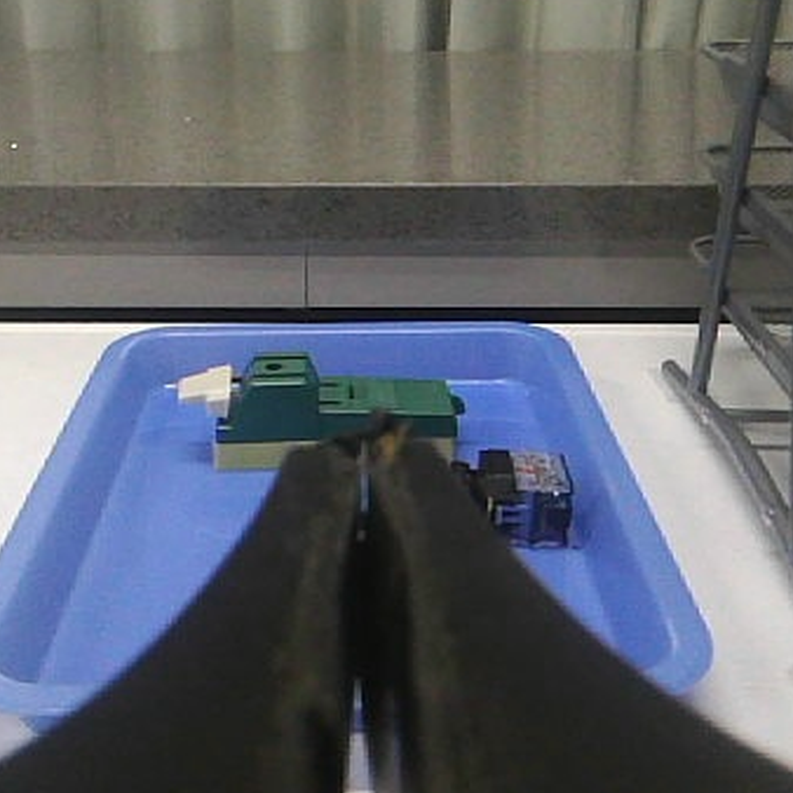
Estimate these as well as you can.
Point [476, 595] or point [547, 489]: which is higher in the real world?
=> point [476, 595]
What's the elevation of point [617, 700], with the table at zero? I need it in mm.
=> about 235 millimetres
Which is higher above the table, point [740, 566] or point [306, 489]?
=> point [306, 489]
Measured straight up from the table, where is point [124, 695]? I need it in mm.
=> about 235 millimetres
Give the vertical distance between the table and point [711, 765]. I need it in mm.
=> about 237 millimetres
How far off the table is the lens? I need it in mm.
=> about 283 millimetres
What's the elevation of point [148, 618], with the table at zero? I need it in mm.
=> about 0 millimetres
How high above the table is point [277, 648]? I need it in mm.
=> about 233 millimetres
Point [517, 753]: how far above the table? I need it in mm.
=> about 237 millimetres
